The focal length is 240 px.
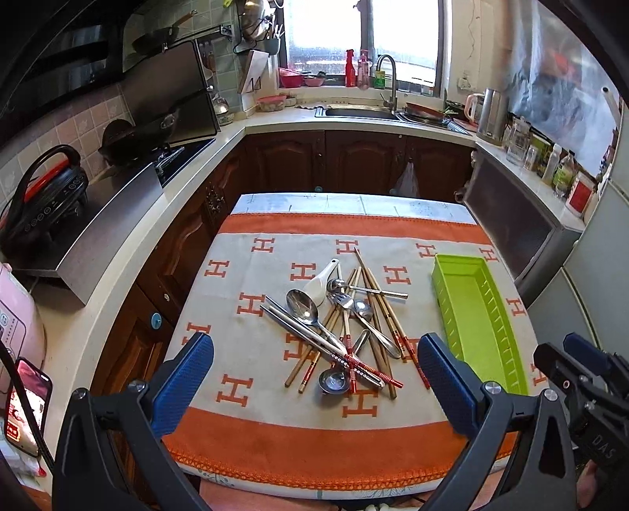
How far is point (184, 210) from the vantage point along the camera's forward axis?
55.6cm

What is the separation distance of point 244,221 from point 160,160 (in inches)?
18.11

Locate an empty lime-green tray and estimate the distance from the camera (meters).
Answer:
[476,315], 0.360 meters

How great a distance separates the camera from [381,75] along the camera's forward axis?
3.637ft

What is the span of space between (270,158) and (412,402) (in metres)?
1.06

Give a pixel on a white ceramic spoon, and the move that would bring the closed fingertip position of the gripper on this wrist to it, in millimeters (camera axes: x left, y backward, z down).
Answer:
(320, 281), offset (-14, -276, -9)

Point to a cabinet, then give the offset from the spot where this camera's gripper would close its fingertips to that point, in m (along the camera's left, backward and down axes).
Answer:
[511,220], offset (-0.767, -0.556, -0.211)

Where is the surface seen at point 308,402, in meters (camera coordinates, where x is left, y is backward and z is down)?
(0.006, -0.287, 0.183)

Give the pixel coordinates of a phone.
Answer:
(37, 388)

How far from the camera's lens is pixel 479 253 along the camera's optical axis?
0.47 m

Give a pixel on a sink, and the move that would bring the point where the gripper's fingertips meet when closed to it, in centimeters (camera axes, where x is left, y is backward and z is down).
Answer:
[362, 112], offset (-26.1, -94.7, -85.1)

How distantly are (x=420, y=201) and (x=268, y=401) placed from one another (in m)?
0.62

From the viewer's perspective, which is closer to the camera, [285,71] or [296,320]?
[296,320]

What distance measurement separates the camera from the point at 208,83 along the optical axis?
0.84m

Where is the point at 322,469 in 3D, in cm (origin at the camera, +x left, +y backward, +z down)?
(-1.1, -22.1, 25.2)

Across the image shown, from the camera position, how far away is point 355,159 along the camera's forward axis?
1009 mm

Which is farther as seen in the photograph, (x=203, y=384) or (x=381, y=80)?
(x=381, y=80)

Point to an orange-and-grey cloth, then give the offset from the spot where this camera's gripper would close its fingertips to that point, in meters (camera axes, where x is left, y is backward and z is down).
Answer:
(256, 393), offset (0.079, -0.164, 0.142)

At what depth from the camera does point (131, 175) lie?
16.77 inches

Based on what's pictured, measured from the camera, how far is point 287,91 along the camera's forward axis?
1.19 metres

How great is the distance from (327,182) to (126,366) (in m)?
1.06

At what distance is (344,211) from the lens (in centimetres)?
58.4

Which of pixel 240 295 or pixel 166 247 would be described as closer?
pixel 240 295
